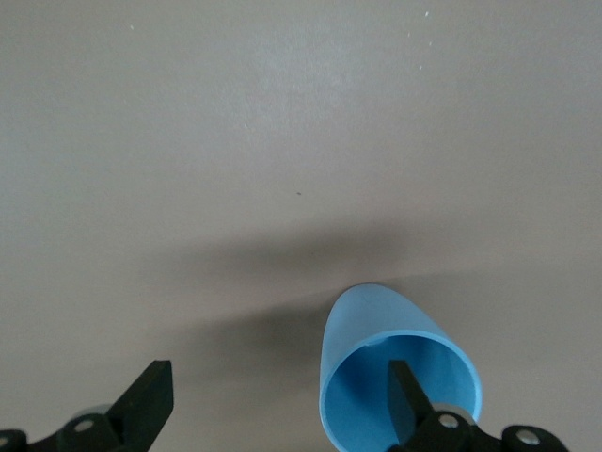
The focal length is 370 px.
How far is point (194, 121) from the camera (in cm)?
24.1
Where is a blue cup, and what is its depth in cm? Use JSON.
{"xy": [374, 327], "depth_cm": 18.3}
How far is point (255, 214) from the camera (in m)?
0.26
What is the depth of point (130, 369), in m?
0.28
